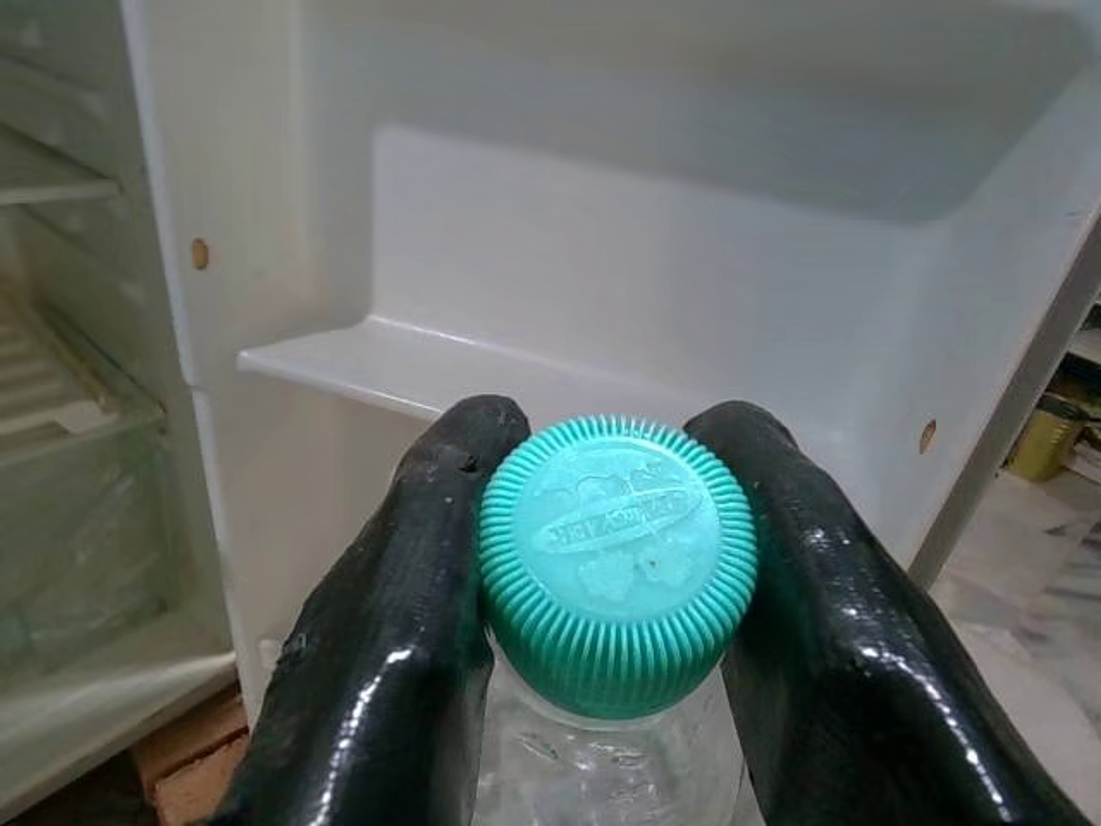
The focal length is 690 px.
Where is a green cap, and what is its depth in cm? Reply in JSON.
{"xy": [616, 551], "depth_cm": 7.2}
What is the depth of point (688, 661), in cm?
6.8
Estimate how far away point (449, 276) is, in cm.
36.3
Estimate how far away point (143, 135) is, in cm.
29.0
